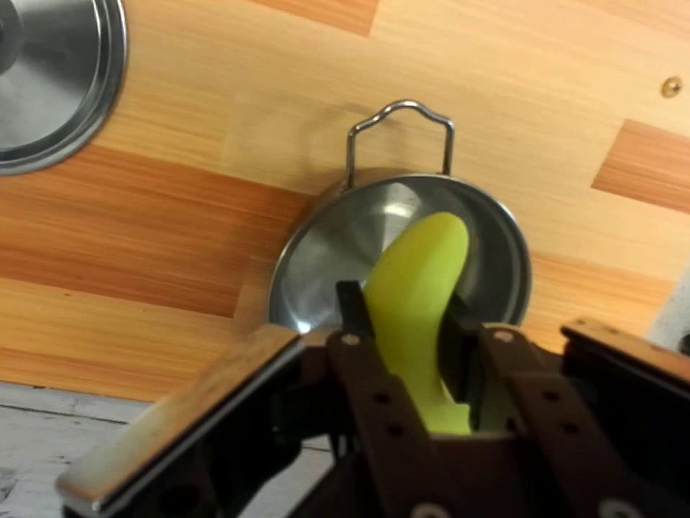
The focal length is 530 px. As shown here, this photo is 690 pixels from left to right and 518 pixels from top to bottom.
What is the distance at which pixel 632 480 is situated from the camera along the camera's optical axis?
77 millimetres

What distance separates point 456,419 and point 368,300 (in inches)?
1.61

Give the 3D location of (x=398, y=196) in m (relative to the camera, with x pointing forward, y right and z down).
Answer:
(0.199, 0.020, -0.023)

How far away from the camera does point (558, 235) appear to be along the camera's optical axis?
23.1cm

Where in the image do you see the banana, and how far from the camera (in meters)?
[415, 288], 0.156 meters

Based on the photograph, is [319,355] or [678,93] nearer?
[319,355]

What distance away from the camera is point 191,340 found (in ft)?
0.729

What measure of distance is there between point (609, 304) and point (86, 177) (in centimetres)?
23.0

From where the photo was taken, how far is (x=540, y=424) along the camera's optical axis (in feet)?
0.301

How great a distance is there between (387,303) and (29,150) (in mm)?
135

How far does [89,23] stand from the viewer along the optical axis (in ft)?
0.546

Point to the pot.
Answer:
(336, 255)

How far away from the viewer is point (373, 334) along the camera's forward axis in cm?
13.2

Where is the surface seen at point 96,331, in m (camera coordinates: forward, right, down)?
(0.213, -0.103, 0.030)

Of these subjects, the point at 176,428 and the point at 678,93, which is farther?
the point at 678,93

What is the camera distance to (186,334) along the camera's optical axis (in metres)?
0.221

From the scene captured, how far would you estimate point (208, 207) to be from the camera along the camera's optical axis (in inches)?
7.85

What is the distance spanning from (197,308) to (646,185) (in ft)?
0.634

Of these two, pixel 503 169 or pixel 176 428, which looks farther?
pixel 503 169
